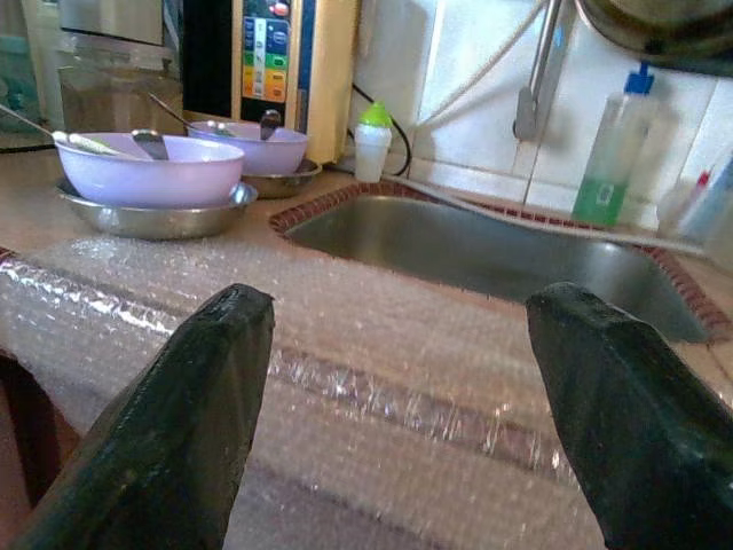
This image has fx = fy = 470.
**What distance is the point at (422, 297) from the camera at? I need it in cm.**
~32.7 cm.

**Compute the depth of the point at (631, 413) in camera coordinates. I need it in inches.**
~2.6 in.

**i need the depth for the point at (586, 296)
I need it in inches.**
~3.6 in.

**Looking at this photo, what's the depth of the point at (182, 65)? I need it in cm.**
~65.1 cm.

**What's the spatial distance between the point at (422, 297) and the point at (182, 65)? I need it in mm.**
~539 mm.

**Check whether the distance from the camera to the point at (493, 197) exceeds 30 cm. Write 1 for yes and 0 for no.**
1

